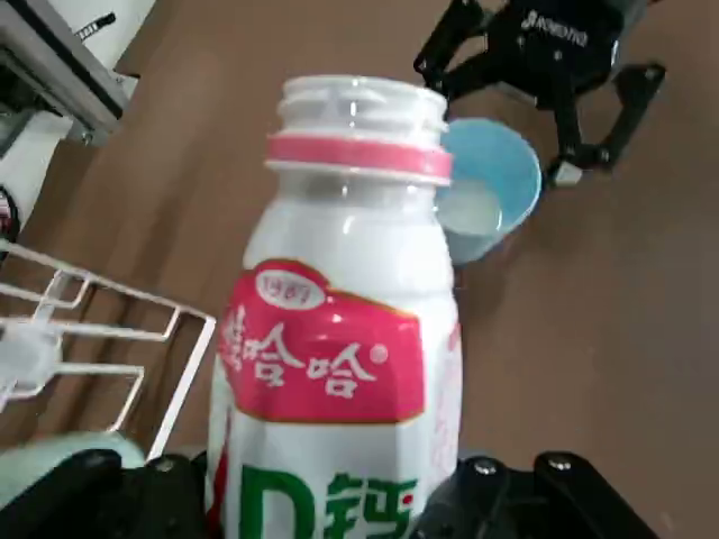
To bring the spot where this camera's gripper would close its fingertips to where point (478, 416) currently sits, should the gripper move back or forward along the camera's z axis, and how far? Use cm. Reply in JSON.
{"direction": "forward", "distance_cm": 13.8}

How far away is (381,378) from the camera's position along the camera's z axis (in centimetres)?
7.7

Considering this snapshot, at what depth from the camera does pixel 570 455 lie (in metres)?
0.10

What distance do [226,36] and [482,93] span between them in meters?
0.24

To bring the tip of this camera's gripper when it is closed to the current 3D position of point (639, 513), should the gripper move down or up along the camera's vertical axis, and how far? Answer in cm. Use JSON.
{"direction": "down", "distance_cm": 9.9}

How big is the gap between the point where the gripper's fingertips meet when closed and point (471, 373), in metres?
0.17

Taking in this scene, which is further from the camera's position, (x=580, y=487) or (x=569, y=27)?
(x=569, y=27)

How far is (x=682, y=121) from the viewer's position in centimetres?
34.7

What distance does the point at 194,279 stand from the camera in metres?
0.34

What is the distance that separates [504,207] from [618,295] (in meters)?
0.10

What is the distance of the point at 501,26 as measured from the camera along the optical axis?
25.6cm

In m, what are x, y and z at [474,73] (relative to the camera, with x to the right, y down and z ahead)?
(0.071, -0.127, 0.272)

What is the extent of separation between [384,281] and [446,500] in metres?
0.04

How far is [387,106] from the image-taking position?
8.0 cm

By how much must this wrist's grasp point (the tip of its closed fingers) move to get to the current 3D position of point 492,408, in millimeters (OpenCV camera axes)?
(97, 39, 139)

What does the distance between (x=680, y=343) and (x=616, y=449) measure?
8.8 cm

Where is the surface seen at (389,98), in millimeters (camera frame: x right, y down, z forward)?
(5, -32, 79)

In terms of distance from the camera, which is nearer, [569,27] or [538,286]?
[569,27]

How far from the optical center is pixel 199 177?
363 millimetres

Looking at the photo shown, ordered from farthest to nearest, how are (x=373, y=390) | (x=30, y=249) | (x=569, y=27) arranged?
1. (x=30, y=249)
2. (x=569, y=27)
3. (x=373, y=390)

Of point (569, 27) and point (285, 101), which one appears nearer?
point (285, 101)

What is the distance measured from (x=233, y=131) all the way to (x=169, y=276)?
135mm

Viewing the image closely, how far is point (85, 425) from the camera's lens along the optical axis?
0.31 m

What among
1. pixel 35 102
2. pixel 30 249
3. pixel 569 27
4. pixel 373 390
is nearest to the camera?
pixel 373 390

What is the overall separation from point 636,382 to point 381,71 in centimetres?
31.6

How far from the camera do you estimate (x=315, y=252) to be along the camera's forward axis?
7.9 cm

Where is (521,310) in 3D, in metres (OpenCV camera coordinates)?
(0.115, 0.025, 0.312)
